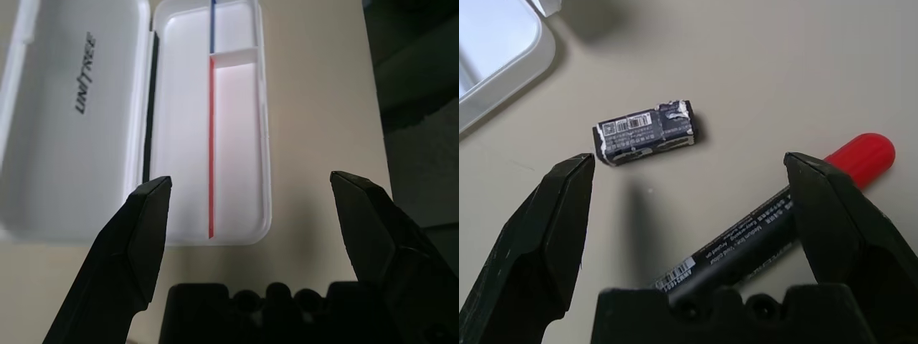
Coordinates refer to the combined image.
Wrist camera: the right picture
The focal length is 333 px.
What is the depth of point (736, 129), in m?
0.140
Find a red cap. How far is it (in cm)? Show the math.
Location: (864, 158)
Endpoints: (850, 141), (877, 177)
Size in pixels = √((877 − 850)² + (177 − 141)²) = 45 px
Real size ≈ 1.7 cm
Distance from the camera = focal length × real size / size in pixels = 333 × 1.7 / 45 = 12.6 cm
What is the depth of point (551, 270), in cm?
7.9
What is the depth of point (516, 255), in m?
0.073
